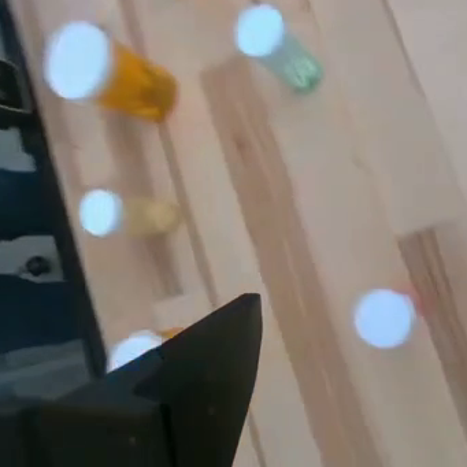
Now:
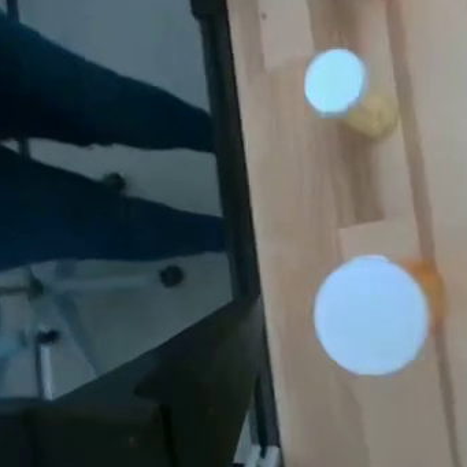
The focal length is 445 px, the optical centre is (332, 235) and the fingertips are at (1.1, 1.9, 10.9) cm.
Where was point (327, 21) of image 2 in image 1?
[120, 147]
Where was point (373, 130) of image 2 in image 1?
[159, 230]
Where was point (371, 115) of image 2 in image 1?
[154, 221]
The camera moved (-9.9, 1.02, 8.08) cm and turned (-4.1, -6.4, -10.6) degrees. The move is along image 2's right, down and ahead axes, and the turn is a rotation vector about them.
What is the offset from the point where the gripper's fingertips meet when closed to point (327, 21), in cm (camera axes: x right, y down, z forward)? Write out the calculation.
Same point in image 1: (120, 147)
Lens distortion: small
Corrected for the turn = (120, 147) rotated by (4.1, 6.4, 10.6) degrees = (196, 86)
Disparity in x = 196 − 327 = -131 px
Pixels from centre = 196 − 332 = -136 px
Depth = (focal length × move right − pixels from centre × move ahead) ÷ disparity = (445 × (-9.9) − (-136) × 8.08) ÷ (-131) = (-4405.5 − (-1098.88)) ÷ (-131) = -3306.62 ÷ (-131) = 25.2 cm
Right of the camera = (x − centre x) × depth ÷ focal length = (327 − 332) × 25.2 ÷ 445 = -0.3 cm
Down from the camera = (y − centre y) × depth ÷ focal length = (21 − 235) × 25.2 ÷ 445 = -12.1 cm
Offset = (right, down, depth) − fingertips = (-0.3, -12.1, 25.2) − (1.1, 1.9, 10.9) = (-1.4, -14.0, 14.3) cm
Between the fingers? no
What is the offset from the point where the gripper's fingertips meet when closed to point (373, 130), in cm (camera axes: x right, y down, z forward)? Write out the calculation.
Same point in image 1: (159, 230)
Lens distortion: small
Corrected for the turn = (159, 230) rotated by (4.1, 6.4, 10.6) degrees = (220, 173)
Disparity in x = 220 − 373 = -153 px
Pixels from centre = 220 − 332 = -112 px
Depth = (focal length × move right − pixels from centre × move ahead) ÷ disparity = (445 × (-9.9) − (-112) × 8.08) ÷ (-153) = (-4405.5 − (-904.96)) ÷ (-153) = -3500.54 ÷ (-153) = 22.9 cm
Right of the camera = (x − centre x) × depth ÷ focal length = (373 − 332) × 22.9 ÷ 445 = 2.1 cm
Down from the camera = (y − centre y) × depth ÷ focal length = (130 − 235) × 22.9 ÷ 445 = -5.4 cm
Offset = (right, down, depth) − fingertips = (2.1, -5.4, 22.9) − (1.1, 1.9, 10.9) = (1.0, -7.3, 12.0) cm
Between the fingers? no
